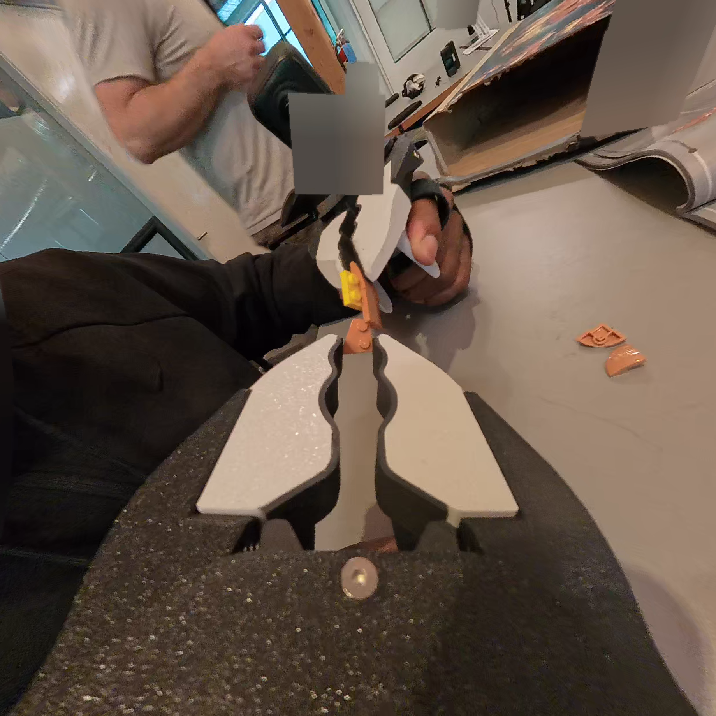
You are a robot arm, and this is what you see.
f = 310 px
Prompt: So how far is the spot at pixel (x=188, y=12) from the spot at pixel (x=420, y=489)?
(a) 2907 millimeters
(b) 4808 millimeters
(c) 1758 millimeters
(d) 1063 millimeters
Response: (d) 1063 millimeters

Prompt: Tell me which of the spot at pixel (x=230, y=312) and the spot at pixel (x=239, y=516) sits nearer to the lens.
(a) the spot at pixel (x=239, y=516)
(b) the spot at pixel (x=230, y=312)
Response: (a) the spot at pixel (x=239, y=516)

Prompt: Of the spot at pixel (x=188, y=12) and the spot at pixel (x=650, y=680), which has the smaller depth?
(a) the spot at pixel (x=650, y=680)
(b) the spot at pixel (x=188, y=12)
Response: (a) the spot at pixel (x=650, y=680)

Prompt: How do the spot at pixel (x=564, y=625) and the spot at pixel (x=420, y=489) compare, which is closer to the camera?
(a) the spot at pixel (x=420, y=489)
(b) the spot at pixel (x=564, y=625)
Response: (b) the spot at pixel (x=564, y=625)

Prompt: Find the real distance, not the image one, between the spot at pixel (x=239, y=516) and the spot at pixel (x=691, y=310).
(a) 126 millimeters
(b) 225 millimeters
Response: (b) 225 millimeters

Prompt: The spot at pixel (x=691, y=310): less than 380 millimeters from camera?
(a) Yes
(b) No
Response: (a) Yes

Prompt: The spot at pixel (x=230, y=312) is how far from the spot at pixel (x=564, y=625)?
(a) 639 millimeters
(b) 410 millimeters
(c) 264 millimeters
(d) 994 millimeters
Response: (b) 410 millimeters

